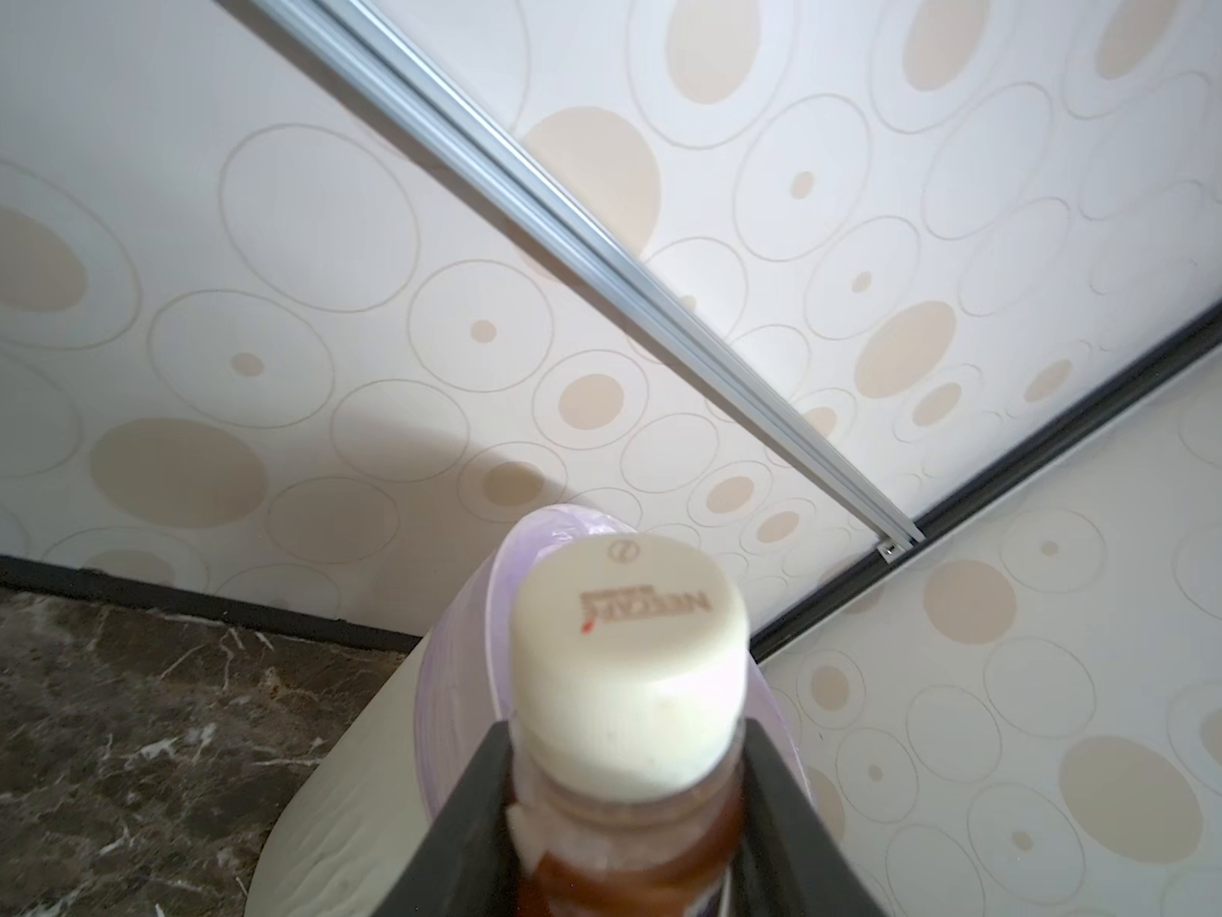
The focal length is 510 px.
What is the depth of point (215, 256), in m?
0.302
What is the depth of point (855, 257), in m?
0.420
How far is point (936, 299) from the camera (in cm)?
47.5
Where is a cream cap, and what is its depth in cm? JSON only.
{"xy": [630, 625], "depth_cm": 6.4}
